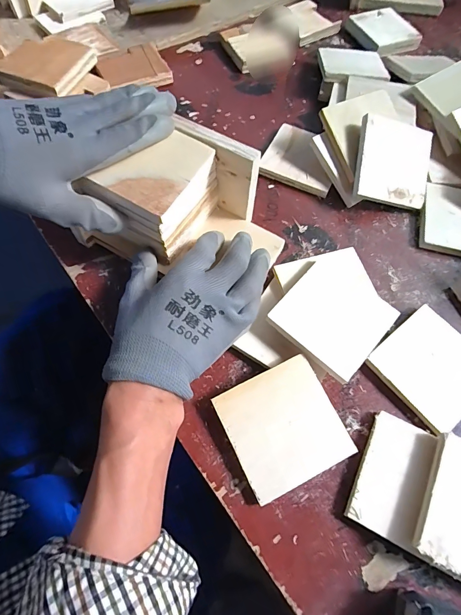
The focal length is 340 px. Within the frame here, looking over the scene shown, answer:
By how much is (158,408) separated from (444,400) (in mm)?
249

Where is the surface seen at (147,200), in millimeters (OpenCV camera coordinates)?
(-69, -89, 284)

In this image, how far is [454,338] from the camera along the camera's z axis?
1.080ft

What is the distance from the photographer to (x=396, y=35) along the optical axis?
0.53 m

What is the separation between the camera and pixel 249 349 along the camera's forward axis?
12.44 inches

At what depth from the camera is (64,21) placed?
52.2cm

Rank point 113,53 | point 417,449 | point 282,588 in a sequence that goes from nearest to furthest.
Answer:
point 282,588
point 417,449
point 113,53

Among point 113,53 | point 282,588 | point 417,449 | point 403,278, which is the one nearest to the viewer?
point 282,588

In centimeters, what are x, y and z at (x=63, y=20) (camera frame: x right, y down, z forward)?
(-25.4, -43.7, 52.1)

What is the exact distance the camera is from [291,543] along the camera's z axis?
26.6cm

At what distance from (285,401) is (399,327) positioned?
13.7 cm

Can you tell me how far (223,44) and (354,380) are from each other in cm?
53.9

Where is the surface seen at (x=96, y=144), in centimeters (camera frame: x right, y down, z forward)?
(-10.8, -13.2, 27.7)

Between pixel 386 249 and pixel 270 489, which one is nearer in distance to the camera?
pixel 270 489

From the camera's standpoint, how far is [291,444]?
28.2 centimetres

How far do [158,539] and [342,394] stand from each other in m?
0.19

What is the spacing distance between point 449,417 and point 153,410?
0.824ft

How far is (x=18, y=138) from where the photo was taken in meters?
0.25

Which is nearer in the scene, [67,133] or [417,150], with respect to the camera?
[67,133]

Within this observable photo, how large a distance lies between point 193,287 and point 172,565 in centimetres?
19.9

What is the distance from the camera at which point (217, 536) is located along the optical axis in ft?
1.39

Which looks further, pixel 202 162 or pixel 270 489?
pixel 202 162

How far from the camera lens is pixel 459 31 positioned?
56.8 cm
